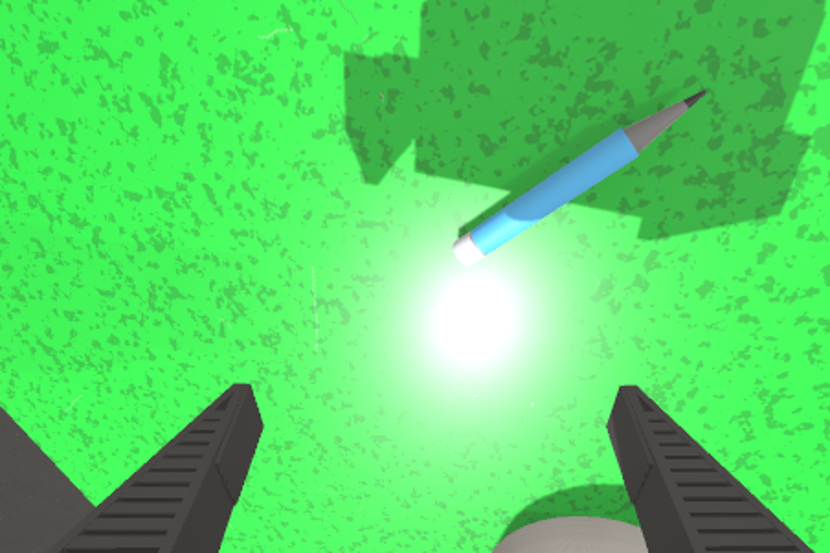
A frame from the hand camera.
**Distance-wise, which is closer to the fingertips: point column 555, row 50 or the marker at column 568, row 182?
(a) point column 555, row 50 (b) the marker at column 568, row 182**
(b) the marker at column 568, row 182

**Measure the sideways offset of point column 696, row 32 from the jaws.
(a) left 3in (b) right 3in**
(b) right 3in

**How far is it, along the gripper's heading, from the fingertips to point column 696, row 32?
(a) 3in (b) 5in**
(a) 3in

